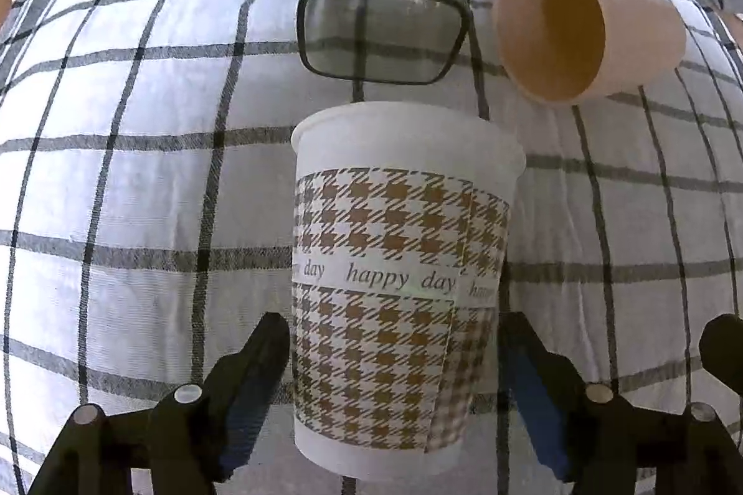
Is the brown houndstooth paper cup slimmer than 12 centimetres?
yes
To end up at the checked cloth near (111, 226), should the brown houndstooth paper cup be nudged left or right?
left
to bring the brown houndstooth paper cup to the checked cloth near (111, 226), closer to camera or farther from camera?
farther
